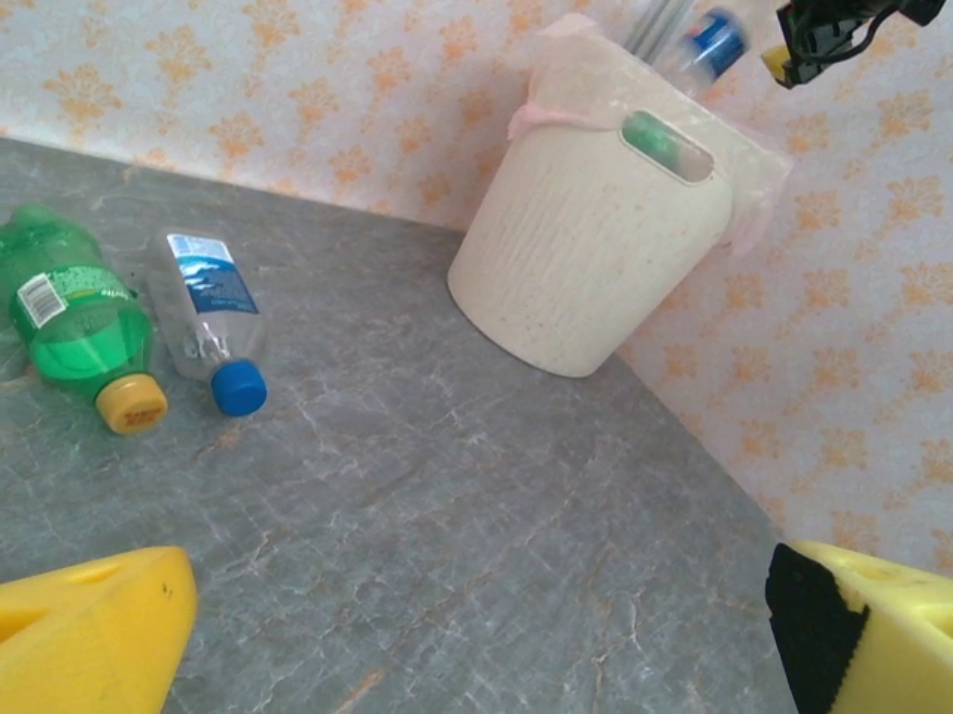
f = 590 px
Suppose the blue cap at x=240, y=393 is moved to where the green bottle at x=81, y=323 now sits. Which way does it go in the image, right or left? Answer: Left
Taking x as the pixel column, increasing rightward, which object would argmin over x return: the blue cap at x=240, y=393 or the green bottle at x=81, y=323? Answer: The green bottle
